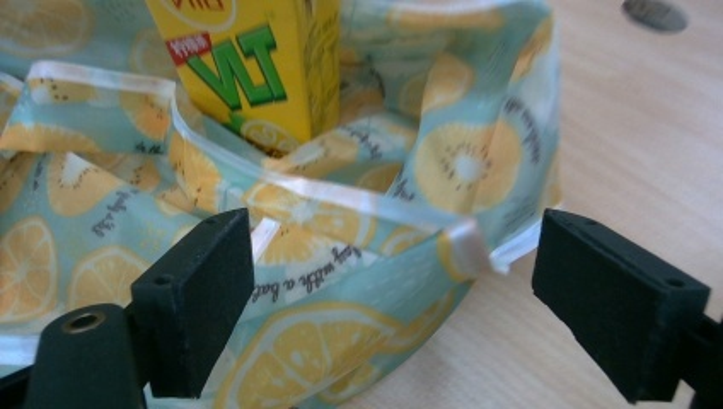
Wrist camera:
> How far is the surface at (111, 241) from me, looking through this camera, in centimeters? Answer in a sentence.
The surface at (111, 241) has a depth from the camera of 15.1 centimeters.
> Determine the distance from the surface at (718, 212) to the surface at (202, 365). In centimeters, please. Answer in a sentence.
Between the surface at (718, 212) and the surface at (202, 365), the distance is 26.2 centimeters.
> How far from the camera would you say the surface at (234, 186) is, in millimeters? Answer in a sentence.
The z-distance from the camera to the surface at (234, 186) is 149 millimeters.
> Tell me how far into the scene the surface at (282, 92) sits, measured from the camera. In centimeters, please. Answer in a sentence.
The distance from the camera to the surface at (282, 92) is 15.9 centimeters.
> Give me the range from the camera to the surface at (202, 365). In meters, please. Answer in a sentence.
The estimated depth of the surface at (202, 365) from the camera is 0.071 meters.
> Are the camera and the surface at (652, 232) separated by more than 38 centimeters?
No
